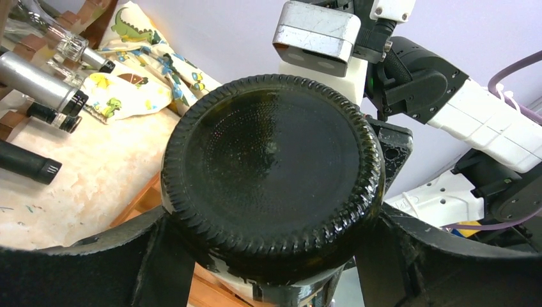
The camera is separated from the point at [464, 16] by 0.564 m.
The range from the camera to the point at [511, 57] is 0.591 m.
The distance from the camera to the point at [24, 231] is 0.295 m.
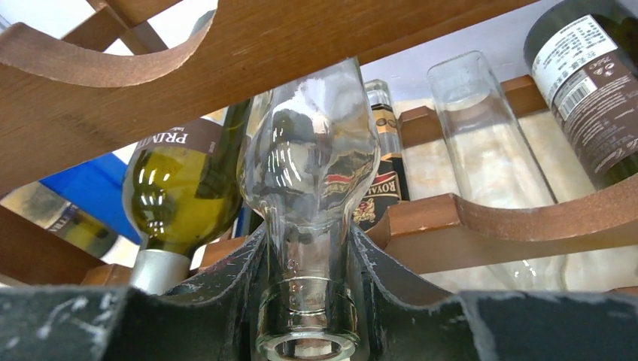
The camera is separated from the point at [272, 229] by 0.116 m.
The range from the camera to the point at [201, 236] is 0.187 m.
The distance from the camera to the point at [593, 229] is 0.117 m.
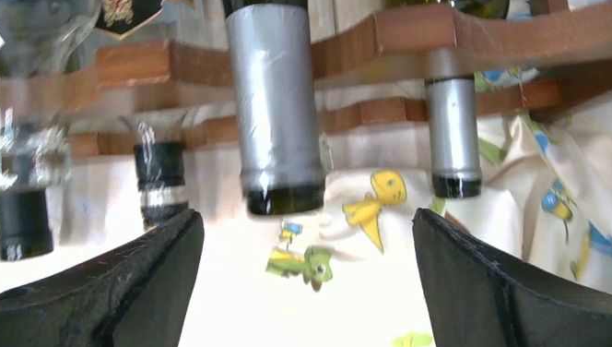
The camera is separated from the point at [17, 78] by 0.147 m.
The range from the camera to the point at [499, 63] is 0.149 m.
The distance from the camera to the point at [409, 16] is 0.128 m.
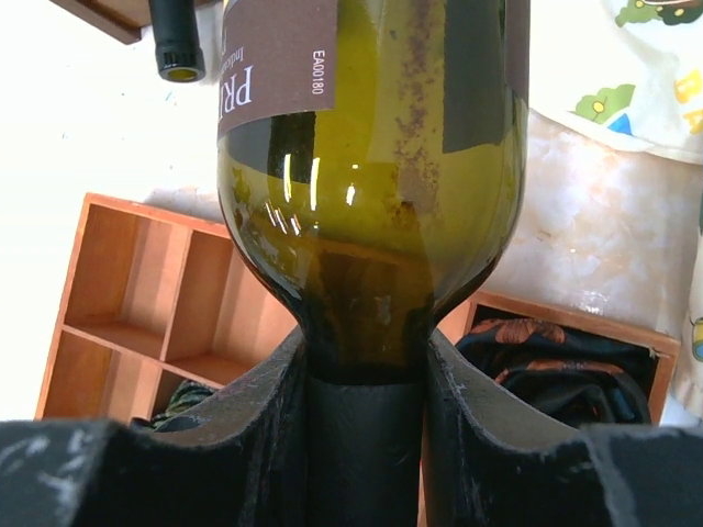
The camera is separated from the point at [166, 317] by 0.346 m.
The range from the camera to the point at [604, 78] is 0.227 m.
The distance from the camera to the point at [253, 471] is 0.066 m.
